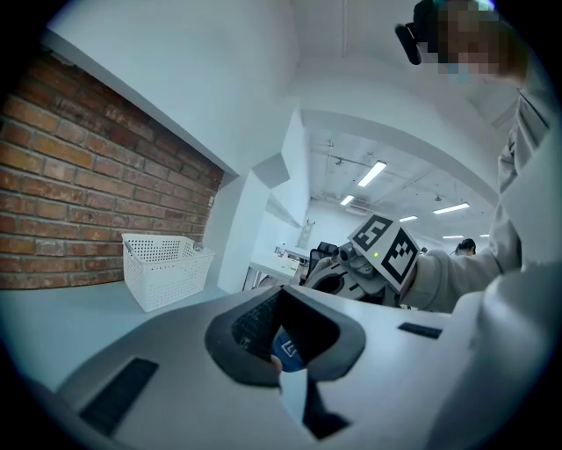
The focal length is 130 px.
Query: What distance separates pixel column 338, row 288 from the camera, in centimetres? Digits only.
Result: 16.5
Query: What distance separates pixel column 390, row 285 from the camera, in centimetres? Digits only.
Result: 11.8
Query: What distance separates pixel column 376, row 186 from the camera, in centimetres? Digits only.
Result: 333.7
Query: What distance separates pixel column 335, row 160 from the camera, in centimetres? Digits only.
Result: 288.5
